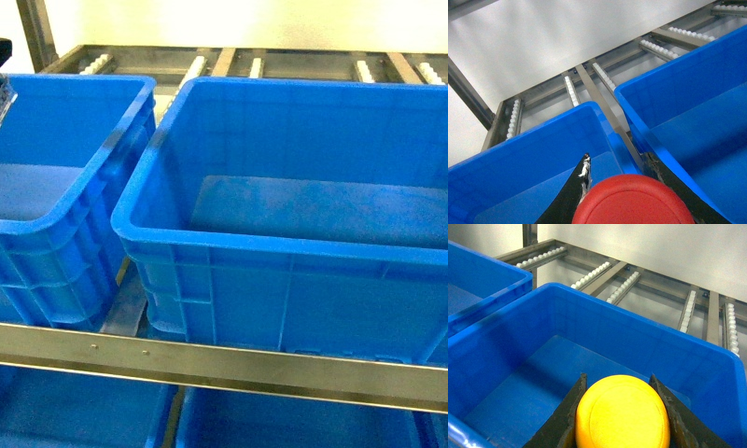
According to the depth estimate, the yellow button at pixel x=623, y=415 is 7 cm from the camera.
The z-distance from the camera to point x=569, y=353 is 49 cm.
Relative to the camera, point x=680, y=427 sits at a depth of 6 cm.
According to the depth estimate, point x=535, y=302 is 40 cm from the camera.
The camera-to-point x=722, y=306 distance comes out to 85 cm.
